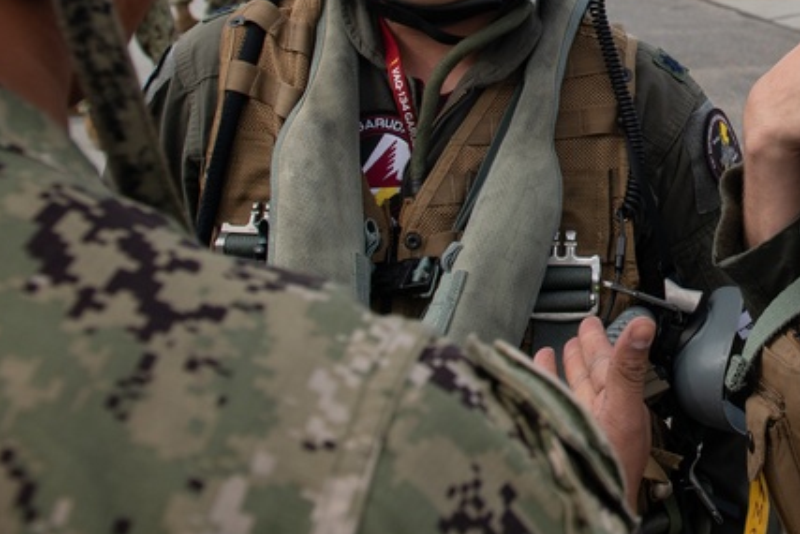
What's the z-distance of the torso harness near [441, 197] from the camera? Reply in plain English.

The camera is 6.2 ft from the torso harness near [441, 197].

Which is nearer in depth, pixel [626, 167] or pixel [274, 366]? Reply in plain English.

I'd say pixel [274, 366].

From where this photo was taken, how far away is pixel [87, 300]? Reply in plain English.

The camera is 3.5 ft from pixel [87, 300].

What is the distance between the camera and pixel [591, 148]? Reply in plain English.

6.4 ft.

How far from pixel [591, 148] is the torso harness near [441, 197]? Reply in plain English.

My estimate is 0.5 ft.

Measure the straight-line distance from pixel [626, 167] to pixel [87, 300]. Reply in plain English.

Somewhere around 3.1 ft.

